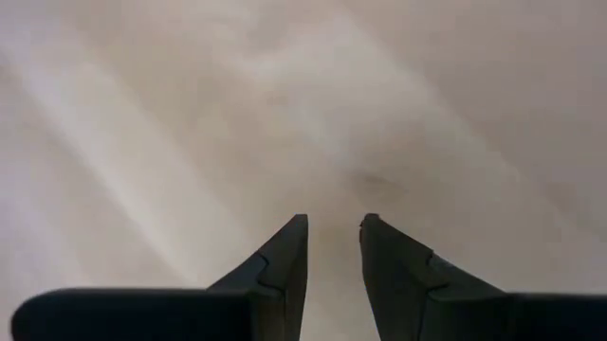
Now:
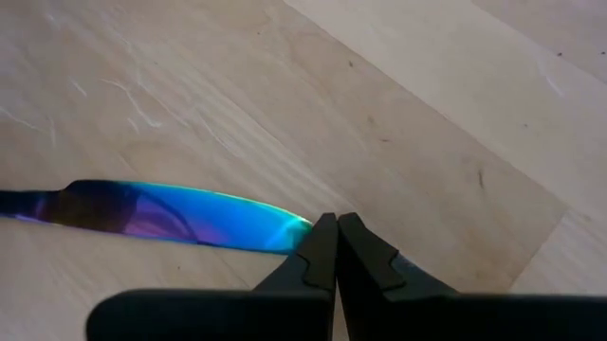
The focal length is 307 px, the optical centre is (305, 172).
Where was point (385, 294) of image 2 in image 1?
on the gripper
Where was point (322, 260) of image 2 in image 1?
on the gripper
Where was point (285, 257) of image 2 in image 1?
on the gripper
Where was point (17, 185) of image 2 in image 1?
out of view
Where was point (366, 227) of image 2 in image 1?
on the gripper
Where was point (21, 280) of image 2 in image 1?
out of view
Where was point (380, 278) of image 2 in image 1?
on the gripper
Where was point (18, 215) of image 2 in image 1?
out of view
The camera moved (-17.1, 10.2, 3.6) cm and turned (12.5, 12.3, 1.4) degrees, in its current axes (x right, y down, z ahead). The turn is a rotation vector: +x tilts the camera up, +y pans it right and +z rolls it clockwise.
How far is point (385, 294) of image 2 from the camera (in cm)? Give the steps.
Match in image 1: it moves with the camera, so can't triangulate
Depth by eye ≈ 5.7 cm
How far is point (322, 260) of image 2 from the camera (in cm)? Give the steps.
Match in image 1: it moves with the camera, so can't triangulate
Depth by eye ≈ 6.9 cm
